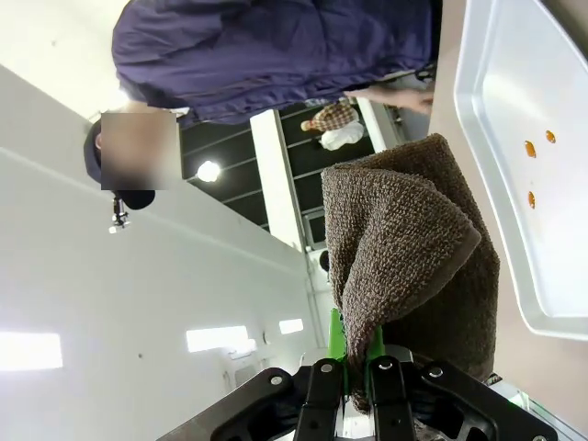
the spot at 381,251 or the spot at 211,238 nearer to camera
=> The spot at 381,251.
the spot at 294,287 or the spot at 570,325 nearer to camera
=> The spot at 570,325.
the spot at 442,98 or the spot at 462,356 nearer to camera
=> The spot at 462,356.
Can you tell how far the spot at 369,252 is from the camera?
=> 111 millimetres.
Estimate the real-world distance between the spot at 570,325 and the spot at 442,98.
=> 465 millimetres.
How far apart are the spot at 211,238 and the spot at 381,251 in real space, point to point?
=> 3364 millimetres.
